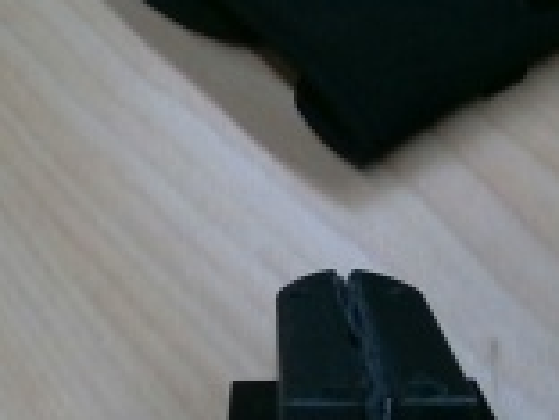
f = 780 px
Could you work out the distance between the surface at (152, 260) and the surface at (435, 166), in cm? Format: JSON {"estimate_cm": 6.0}
Please determine how far apart the surface at (191, 296) and the surface at (155, 324) are. [cm] Format: JSON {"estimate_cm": 0.9}
How far away does the surface at (485, 231) sit from the point where this was shot, in cm? Format: JSON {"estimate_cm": 15.1}
please estimate depth for the surface at (155, 324)
[cm] Format: JSON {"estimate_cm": 14.1}
